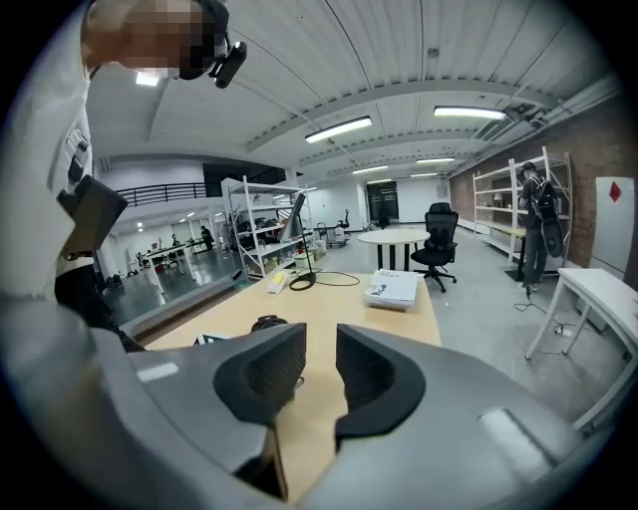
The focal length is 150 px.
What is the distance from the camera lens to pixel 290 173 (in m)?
3.845

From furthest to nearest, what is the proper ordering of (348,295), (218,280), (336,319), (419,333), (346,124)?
(218,280)
(346,124)
(348,295)
(336,319)
(419,333)

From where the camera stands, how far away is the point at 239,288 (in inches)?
92.16

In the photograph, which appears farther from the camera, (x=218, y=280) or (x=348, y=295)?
(x=218, y=280)

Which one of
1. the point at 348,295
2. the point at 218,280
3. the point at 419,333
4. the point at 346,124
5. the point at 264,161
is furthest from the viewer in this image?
the point at 264,161

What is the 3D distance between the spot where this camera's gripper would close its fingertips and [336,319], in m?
0.468

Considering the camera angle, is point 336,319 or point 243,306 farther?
point 243,306

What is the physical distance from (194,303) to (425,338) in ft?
8.828

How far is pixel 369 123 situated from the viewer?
5.745 feet

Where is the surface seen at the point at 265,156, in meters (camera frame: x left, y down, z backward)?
(1.329, -2.213, -2.990)

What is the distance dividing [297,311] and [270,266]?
2303 millimetres

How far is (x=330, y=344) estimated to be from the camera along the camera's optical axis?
421 millimetres

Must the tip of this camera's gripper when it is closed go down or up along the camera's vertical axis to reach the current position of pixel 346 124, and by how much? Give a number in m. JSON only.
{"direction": "up", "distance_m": 1.963}

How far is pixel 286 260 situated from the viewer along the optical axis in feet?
10.887

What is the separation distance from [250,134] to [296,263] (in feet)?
9.030

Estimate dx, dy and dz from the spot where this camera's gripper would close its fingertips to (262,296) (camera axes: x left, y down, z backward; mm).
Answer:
(318, 181, -647)

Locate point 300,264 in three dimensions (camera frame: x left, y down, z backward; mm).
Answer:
(503, 261, -3275)

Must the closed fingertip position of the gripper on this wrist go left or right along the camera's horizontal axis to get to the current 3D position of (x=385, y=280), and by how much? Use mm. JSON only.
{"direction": "right", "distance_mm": 279}

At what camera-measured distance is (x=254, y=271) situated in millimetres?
2729

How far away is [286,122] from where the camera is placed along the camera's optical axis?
201.5 centimetres

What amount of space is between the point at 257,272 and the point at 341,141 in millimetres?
3418

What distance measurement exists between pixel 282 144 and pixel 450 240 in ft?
11.632

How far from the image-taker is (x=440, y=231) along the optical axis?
173.8 cm

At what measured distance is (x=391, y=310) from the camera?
0.518 metres

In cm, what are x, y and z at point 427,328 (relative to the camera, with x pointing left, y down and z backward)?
(-33.0, 24.0, -39.1)

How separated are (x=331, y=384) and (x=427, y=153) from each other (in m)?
5.691

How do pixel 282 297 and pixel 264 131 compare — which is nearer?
pixel 282 297
